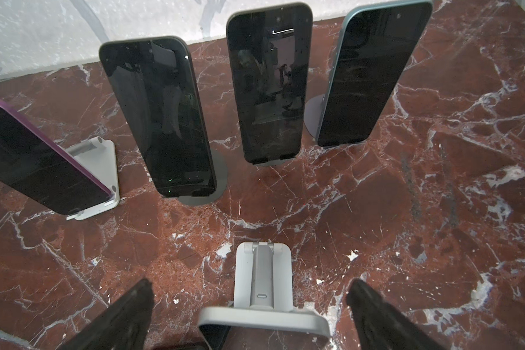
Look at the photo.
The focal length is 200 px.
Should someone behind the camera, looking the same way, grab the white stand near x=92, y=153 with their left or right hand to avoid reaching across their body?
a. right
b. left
b

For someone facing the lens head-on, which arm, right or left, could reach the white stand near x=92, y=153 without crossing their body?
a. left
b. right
b

